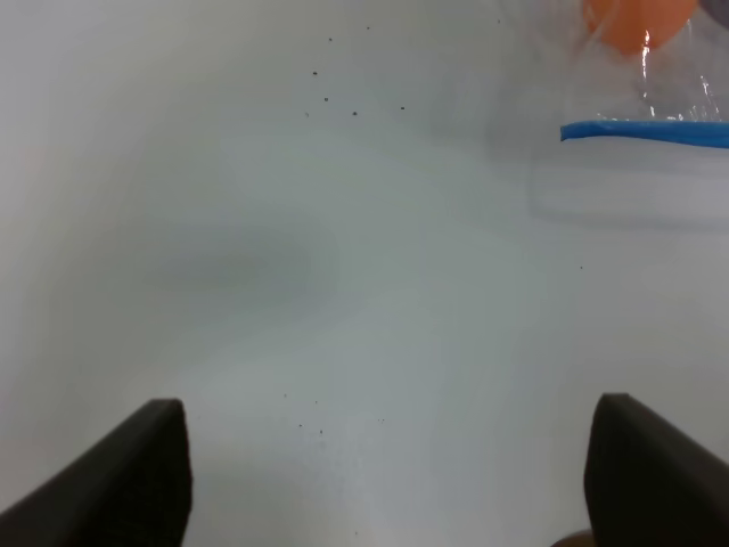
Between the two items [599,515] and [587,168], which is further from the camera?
[587,168]

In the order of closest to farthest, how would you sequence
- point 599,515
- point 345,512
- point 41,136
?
point 599,515, point 345,512, point 41,136

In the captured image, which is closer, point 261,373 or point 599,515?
point 599,515

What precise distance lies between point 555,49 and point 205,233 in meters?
0.26

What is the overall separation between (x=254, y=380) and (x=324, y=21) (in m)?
0.25

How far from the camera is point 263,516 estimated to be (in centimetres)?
31.9

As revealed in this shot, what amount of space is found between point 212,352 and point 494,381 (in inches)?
5.80

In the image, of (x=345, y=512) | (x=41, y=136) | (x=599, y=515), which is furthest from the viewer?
(x=41, y=136)

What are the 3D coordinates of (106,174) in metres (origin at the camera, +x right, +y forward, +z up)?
(-0.154, 0.406, 0.060)

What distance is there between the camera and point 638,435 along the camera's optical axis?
0.341 feet

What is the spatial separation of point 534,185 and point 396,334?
13.3cm

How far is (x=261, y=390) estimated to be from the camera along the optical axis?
0.35 meters

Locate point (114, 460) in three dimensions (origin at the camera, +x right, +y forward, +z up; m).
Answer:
(-0.036, 0.097, -0.026)

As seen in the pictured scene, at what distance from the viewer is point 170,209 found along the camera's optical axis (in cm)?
40.0

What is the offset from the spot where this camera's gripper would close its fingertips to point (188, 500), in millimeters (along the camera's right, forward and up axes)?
(-36, 1, -10)

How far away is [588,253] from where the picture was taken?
0.40m

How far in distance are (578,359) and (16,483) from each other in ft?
0.92

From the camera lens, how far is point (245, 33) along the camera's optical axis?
0.45 metres

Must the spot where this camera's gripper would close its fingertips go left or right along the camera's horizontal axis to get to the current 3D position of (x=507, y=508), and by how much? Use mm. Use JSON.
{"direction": "right", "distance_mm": 61}

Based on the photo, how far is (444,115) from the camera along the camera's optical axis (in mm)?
438

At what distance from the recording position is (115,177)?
15.97 inches

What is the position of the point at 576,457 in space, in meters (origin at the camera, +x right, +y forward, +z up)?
(0.100, 0.339, -0.088)

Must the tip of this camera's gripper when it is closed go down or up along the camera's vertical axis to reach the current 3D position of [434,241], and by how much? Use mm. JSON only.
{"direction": "up", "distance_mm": 51}

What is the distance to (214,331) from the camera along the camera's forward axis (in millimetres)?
366

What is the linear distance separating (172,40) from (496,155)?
22.0 centimetres

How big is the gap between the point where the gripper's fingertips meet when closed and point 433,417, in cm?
22.8
